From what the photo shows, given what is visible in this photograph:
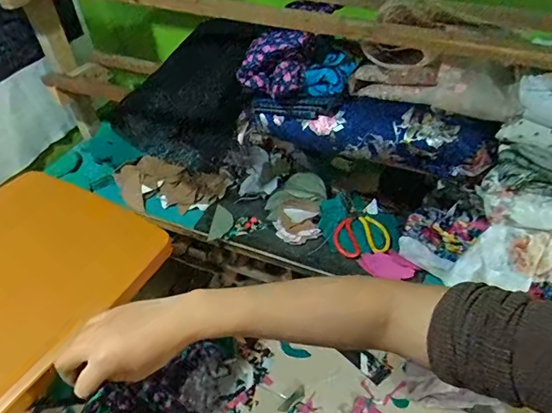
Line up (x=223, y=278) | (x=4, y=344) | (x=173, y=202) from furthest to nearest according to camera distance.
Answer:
(x=223, y=278) > (x=173, y=202) > (x=4, y=344)

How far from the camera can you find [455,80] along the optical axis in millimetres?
689

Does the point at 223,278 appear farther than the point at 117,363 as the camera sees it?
Yes

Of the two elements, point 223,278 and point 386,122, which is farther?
point 223,278

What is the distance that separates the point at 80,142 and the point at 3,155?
0.218 metres

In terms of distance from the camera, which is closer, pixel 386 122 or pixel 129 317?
pixel 129 317

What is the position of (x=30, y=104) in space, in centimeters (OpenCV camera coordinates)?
(-64.2, -26.8, 109.8)

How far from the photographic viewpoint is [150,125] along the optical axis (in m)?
0.839

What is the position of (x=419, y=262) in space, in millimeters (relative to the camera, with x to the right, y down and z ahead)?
(298, 116, 873)

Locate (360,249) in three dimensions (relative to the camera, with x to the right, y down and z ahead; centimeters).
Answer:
(18.6, 9.4, 92.2)

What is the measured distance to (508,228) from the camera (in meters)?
0.681

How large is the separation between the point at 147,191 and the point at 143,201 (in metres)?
0.031

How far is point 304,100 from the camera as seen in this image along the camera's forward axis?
0.772 meters

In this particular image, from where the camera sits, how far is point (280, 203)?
1.006m

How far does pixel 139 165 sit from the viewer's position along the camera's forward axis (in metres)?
1.125

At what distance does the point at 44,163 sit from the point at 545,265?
4.052ft

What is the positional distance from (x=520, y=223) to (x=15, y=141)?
115.4 cm

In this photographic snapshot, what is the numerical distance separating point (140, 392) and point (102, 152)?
0.892 metres

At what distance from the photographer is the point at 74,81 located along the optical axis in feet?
3.505

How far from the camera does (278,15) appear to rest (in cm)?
72.8

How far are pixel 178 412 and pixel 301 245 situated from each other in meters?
0.526

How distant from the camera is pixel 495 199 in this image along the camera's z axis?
682 millimetres

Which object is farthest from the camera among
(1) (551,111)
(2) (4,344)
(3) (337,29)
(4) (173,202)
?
(4) (173,202)
